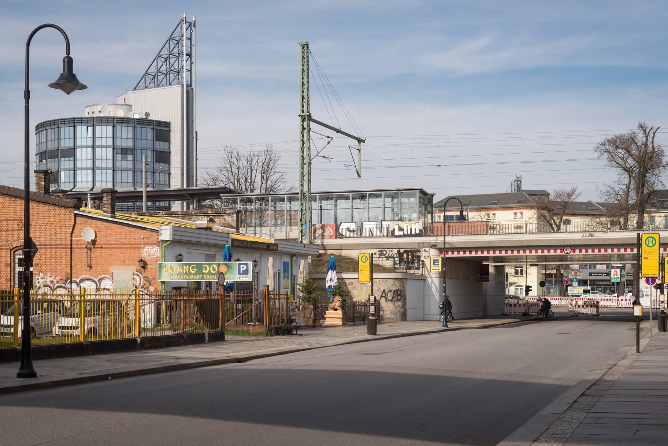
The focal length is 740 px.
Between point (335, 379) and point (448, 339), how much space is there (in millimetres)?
15288

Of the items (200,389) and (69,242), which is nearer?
(200,389)

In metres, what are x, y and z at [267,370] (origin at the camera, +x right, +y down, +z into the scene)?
(-1.52, 3.39, 17.11)

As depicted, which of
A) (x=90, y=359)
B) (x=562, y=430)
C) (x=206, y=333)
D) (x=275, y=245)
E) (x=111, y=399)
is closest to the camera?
(x=562, y=430)

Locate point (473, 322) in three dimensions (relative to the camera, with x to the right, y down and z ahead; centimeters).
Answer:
(910, 645, 4859)

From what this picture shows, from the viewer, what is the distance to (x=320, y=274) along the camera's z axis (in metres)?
46.3

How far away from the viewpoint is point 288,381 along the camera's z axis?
14.6 m

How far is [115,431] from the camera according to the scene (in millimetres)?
9266

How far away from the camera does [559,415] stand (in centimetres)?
1075

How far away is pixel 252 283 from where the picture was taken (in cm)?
3658

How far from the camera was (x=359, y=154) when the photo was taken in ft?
141

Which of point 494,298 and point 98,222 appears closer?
point 98,222

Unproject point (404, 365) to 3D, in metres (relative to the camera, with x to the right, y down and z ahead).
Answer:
(1.72, 3.49, 18.28)

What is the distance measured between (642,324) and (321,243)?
70.7ft

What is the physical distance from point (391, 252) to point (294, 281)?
11580 mm

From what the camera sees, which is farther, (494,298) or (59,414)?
(494,298)

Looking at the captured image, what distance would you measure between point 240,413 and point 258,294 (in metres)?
17.9

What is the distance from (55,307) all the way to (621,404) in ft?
44.4

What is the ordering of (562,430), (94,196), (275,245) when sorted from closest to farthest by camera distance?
(562,430)
(275,245)
(94,196)

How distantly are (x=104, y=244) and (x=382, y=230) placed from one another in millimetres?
29713

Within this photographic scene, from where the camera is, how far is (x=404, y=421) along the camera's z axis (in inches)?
405

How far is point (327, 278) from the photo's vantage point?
39792mm

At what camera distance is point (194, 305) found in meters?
24.1
